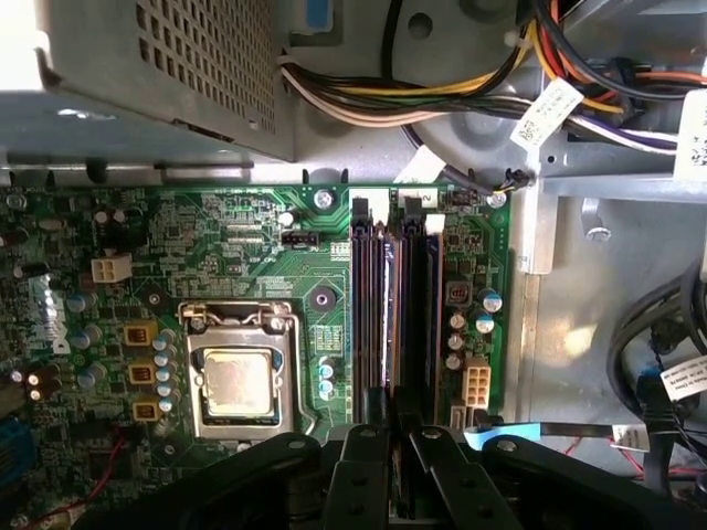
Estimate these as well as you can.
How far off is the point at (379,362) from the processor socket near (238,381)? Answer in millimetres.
Roughly 65 millimetres in a straight line.

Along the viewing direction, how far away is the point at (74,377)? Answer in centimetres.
It's 20.2 centimetres away.

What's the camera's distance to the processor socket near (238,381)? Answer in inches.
Maybe 7.7 inches.

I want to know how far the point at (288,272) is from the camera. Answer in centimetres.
I'd say 19.0 centimetres.

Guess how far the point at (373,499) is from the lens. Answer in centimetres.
8.0 centimetres.

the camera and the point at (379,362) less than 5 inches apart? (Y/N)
N.

